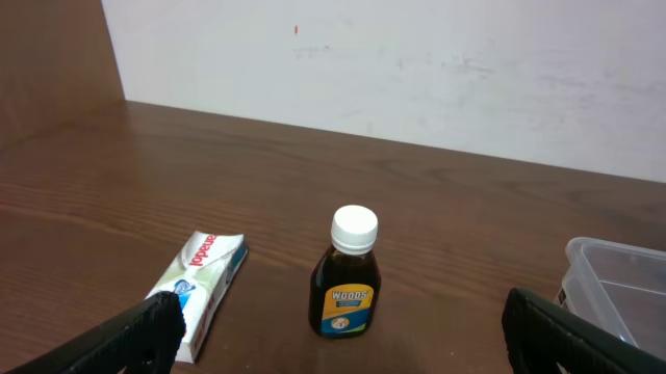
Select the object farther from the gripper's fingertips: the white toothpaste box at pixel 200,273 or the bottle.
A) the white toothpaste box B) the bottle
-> A
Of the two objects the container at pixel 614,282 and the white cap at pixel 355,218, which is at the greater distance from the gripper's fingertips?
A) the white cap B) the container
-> B
